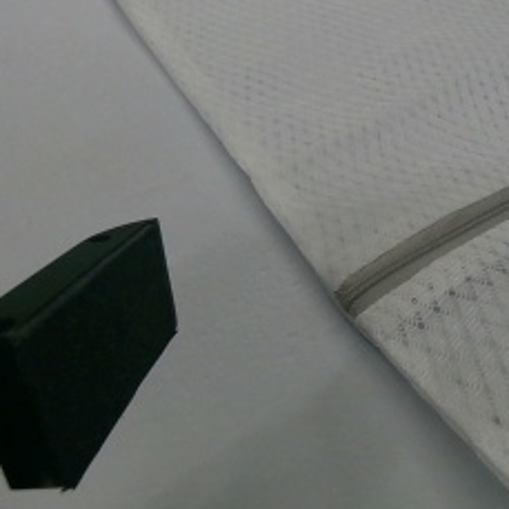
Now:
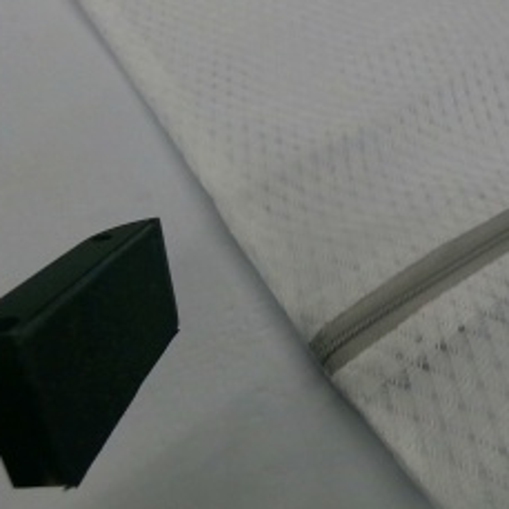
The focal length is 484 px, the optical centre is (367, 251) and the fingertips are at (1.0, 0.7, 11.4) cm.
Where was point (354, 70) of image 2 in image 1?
[371, 74]
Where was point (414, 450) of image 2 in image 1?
[427, 375]
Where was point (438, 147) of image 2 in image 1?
[446, 138]
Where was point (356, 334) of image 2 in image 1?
[376, 283]
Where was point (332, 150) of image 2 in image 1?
[352, 138]
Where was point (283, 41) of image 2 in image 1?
[308, 50]
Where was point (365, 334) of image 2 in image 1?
[384, 283]
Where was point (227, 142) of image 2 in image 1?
[261, 132]
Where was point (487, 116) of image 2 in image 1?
[489, 112]
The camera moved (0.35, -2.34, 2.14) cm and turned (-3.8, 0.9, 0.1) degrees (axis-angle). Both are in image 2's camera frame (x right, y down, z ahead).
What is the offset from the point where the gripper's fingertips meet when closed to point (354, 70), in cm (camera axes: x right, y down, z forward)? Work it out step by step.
Match in image 1: (371, 74)
Lens distortion: small
Corrected for the turn = (371, 74) rotated by (3.8, -0.9, -0.1) degrees = (363, 37)
Parallax in y = 37 - 70 = -33 px
Pixels from centre = 37 - 251 = -214 px
Depth = (focal length * move down - pixels from centre * move ahead) / parallax = (484 * (-2.34) - (-214) * 2.14) / (-33) = (-1132.56 - (-457.96)) / (-33) = -674.6 / (-33) = 20.4 cm
Right of the camera = (x - centre x) * depth / focal length = (354 - 367) * 20.4 / 484 = -0.5 cm
Down from the camera = (y - centre y) * depth / focal length = (70 - 251) * 20.4 / 484 = -7.6 cm
Offset = (right, down, depth) - fingertips = (-0.5, -7.6, 20.4) - (1.0, 0.7, 11.4) = (-1.5, -8.3, 9.0) cm
Between the fingers? no
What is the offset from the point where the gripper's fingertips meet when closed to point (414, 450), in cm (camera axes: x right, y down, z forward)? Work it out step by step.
Match in image 1: (427, 375)
Lens distortion: small
Corrected for the turn = (427, 375) rotated by (3.8, -0.9, -0.1) degrees = (419, 341)
Parallax in y = 341 - 450 = -109 px
Pixels from centre = 341 - 251 = 90 px
Depth = (focal length * move down - pixels from centre * move ahead) / parallax = (484 * (-2.34) - 90 * 2.14) / (-109) = (-1132.56 - 192.6) / (-109) = -1325.16 / (-109) = 12.2 cm
Right of the camera = (x - centre x) * depth / focal length = (414 - 367) * 12.2 / 484 = 1.2 cm
Down from the camera = (y - centre y) * depth / focal length = (450 - 251) * 12.2 / 484 = 5.0 cm
Offset = (right, down, depth) - fingertips = (1.2, 5.0, 12.2) - (1.0, 0.7, 11.4) = (0.2, 4.3, 0.8) cm
Between the fingers? no
